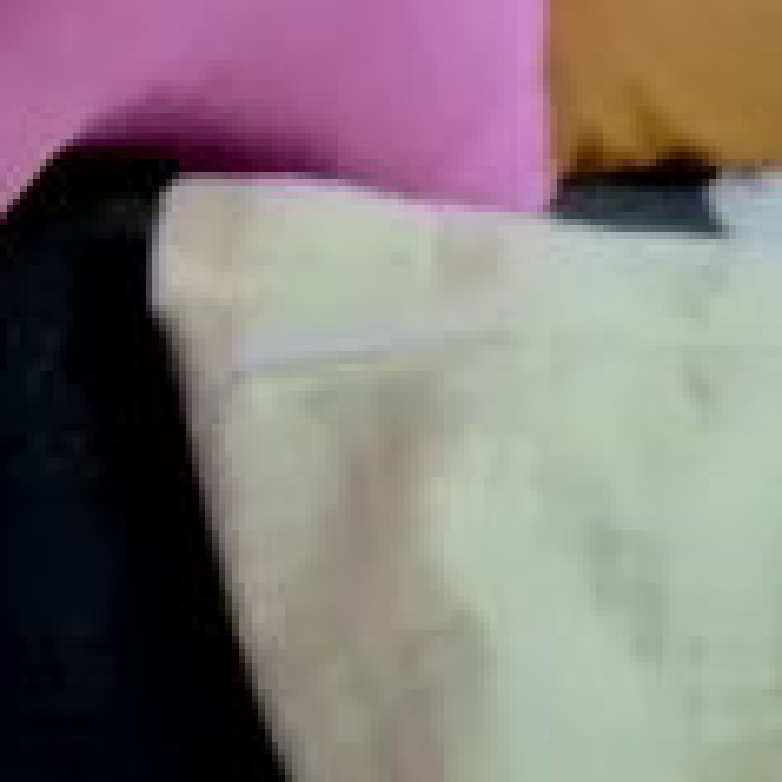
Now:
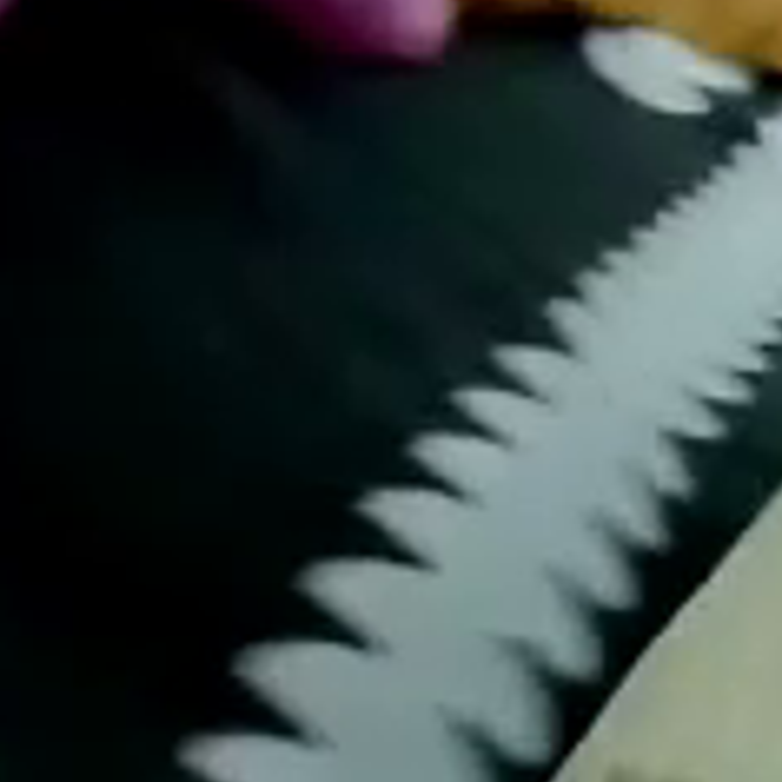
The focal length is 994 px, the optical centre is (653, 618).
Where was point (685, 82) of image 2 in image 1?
out of view
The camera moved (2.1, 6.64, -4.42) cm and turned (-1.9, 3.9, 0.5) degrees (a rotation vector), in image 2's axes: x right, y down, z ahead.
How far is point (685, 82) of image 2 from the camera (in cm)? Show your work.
Match in image 1: out of view, so can't triangulate
Estimated depth: about 35.7 cm
